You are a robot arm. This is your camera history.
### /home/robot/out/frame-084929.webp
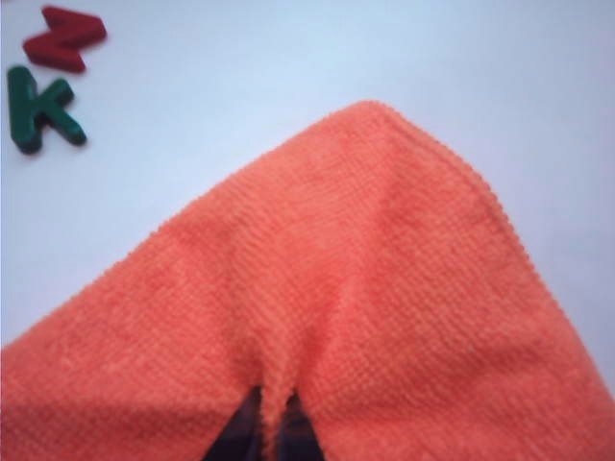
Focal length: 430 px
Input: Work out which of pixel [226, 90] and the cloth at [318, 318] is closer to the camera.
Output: the cloth at [318, 318]
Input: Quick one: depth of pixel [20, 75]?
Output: about 5.8 in
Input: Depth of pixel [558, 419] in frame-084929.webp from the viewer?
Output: about 4.2 in
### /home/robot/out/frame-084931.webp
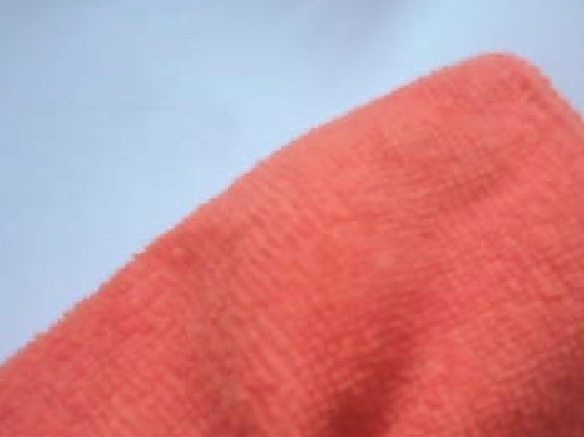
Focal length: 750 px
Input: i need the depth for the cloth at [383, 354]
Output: about 4.6 in
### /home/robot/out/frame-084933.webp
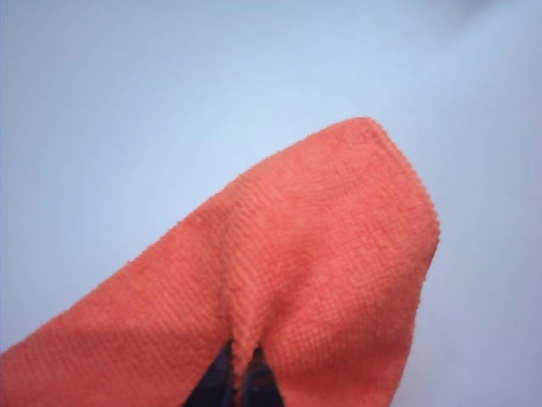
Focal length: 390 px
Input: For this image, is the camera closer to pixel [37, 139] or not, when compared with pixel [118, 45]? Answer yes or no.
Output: yes
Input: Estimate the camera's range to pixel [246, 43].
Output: about 13.3 in
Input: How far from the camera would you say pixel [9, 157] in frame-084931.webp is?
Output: about 9.3 in
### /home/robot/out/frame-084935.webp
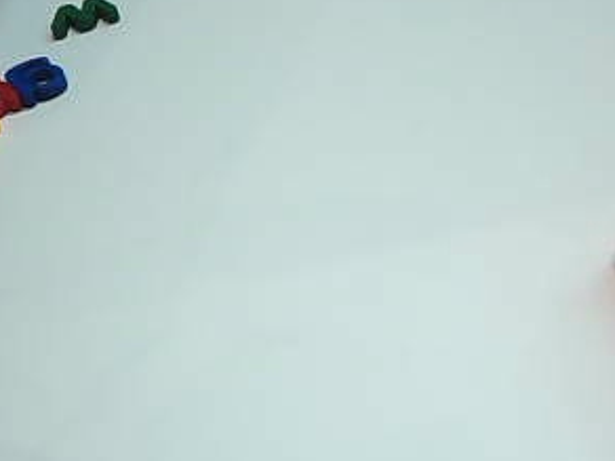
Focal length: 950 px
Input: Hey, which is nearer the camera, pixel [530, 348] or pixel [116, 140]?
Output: pixel [530, 348]
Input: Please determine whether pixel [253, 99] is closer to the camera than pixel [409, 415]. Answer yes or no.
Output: no
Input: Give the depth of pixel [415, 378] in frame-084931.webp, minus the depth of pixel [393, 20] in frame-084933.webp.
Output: -9.6 in
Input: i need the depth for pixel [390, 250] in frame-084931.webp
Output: about 4.9 in
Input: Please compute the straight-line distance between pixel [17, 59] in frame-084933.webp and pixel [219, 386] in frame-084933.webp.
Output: about 13.3 in
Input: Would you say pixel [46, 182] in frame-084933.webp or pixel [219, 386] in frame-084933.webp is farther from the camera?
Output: pixel [46, 182] in frame-084933.webp
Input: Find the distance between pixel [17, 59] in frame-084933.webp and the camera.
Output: about 12.3 in
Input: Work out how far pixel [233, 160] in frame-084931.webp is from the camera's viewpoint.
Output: about 9.4 in
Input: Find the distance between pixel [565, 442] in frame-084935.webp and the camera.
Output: about 9.2 in
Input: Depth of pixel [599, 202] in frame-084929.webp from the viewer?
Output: about 6.3 in
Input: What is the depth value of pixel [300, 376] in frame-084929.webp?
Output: about 4.0 in
